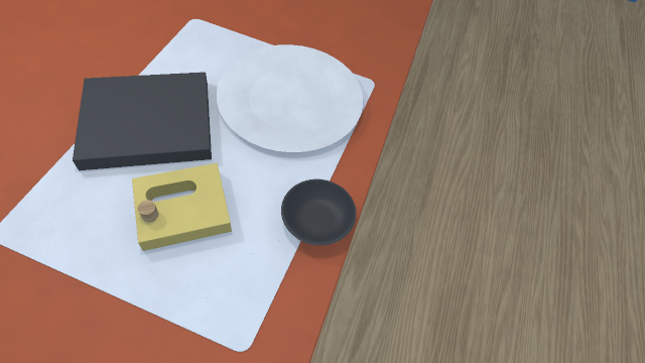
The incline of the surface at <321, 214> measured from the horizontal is 0°.
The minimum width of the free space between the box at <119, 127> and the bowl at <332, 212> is 13.6 cm.
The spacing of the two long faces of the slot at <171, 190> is 2.5 cm.
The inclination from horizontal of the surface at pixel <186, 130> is 0°.
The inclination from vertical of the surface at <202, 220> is 90°.
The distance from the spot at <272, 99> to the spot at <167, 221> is 28.2 cm.
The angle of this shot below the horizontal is 56°.
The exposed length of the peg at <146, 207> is 2.0 cm.
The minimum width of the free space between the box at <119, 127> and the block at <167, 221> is 2.6 cm.
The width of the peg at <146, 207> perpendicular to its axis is 2.2 cm.
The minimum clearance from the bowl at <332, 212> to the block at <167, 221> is 6.9 cm.
